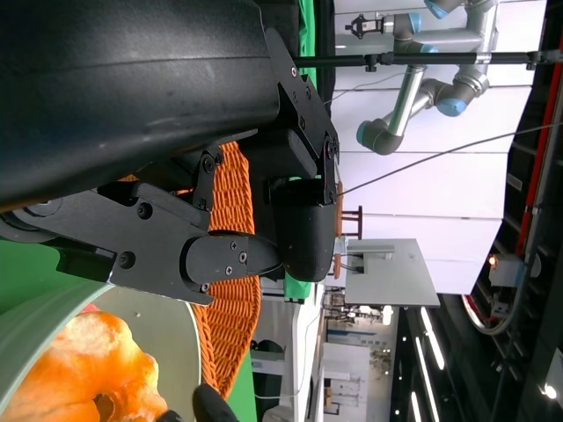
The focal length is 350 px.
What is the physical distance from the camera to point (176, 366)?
0.956 feet

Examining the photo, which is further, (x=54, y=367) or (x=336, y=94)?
(x=336, y=94)

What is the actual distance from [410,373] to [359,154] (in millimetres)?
4775

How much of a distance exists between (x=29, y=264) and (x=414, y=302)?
125.1 centimetres

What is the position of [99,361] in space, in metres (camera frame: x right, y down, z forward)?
(-0.100, 0.080, 0.182)

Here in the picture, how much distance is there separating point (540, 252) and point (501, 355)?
4.338ft

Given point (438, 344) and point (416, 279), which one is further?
point (438, 344)

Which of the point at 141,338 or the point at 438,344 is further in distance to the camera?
the point at 438,344

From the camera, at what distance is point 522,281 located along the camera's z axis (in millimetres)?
3913

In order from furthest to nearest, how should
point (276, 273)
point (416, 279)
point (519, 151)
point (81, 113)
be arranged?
point (519, 151) → point (416, 279) → point (276, 273) → point (81, 113)

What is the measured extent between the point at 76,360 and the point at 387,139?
1412 mm

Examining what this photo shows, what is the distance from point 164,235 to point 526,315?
4.833 m

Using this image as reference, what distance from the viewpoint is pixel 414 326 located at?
212.93 inches

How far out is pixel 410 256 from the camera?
1543mm

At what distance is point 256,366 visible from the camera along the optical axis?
4.014 ft

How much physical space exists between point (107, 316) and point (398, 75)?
1851 millimetres

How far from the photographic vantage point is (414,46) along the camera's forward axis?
1258 millimetres

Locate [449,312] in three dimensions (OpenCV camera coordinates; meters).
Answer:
(2.483, 1.542, 5.241)

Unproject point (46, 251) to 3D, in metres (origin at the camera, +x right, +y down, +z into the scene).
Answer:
(-0.175, 0.029, 0.248)

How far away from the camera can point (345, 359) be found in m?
5.558

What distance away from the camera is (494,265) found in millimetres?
4056

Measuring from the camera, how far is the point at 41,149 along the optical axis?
0.063 meters

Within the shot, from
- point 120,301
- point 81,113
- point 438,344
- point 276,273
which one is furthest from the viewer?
point 438,344
